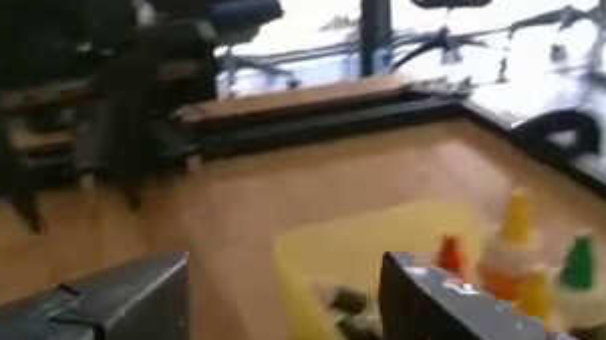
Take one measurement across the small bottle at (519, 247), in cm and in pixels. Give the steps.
Physical size ≈ 2.3 cm
Edges: (495, 235), (539, 258)
Size in pixels = √((539 - 495)² + (258 - 235)²) = 50 px
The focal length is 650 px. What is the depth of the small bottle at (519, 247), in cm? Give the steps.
Distance from the camera = focal length · physical size / size in pixels = 650 · 2.3 / 50 = 29.9 cm
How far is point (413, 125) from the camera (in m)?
0.717
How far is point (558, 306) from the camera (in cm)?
27.7
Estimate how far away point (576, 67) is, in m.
3.445
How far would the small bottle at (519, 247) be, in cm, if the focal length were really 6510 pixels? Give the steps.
Distance from the camera = focal length · physical size / size in pixels = 6510 · 2.3 / 50 = 299.5 cm
